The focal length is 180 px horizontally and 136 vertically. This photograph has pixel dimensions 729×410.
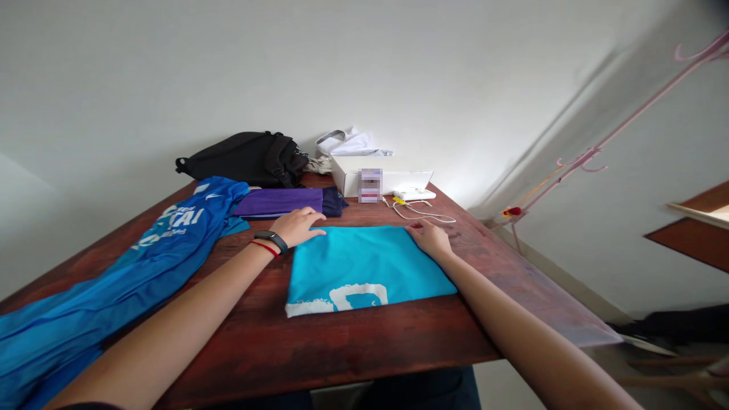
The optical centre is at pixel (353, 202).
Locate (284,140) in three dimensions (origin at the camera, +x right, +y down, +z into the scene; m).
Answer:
(-0.311, -0.372, 0.797)

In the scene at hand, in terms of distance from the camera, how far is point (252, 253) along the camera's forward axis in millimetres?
291

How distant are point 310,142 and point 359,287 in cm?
93.8

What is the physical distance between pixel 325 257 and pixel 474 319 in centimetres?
30.6

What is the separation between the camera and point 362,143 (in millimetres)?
868

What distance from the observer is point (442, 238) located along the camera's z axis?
409mm

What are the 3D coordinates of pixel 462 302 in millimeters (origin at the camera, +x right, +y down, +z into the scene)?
(208, 250, 333)

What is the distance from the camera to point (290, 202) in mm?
530

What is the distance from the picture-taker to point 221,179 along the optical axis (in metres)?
0.574

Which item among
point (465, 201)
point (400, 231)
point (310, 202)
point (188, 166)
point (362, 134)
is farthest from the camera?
point (465, 201)

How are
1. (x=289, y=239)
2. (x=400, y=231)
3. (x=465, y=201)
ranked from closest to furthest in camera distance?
(x=289, y=239) → (x=400, y=231) → (x=465, y=201)

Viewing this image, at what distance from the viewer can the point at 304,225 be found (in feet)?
1.201

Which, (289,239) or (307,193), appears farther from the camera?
(307,193)

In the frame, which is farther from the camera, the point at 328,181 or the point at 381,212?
the point at 328,181

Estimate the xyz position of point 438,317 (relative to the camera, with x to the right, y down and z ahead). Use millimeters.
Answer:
(147, 261, 302)

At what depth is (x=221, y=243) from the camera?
1.400 feet

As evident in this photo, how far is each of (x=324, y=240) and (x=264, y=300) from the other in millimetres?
181

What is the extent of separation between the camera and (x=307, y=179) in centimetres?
79.8

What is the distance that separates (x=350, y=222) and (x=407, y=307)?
0.929 feet

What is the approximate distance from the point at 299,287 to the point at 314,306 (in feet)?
0.163

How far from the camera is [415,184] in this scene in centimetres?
68.2

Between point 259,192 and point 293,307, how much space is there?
0.443 meters
